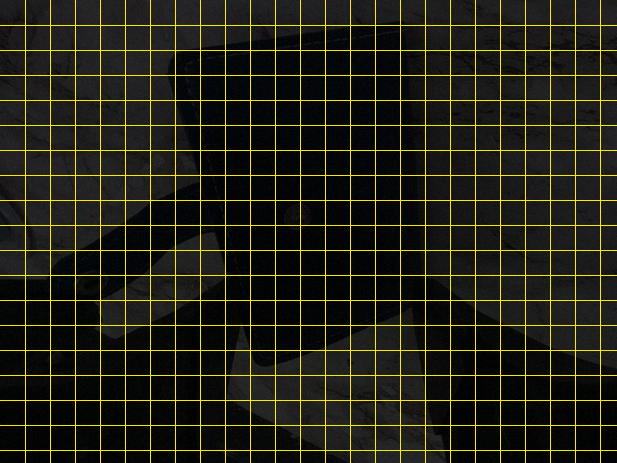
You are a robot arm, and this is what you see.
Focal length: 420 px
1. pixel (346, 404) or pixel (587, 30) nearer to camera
pixel (587, 30)
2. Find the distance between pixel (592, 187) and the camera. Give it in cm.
13.0
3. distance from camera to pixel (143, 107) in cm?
20.9
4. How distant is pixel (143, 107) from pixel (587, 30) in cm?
18.6
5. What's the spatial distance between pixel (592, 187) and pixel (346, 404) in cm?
17.7
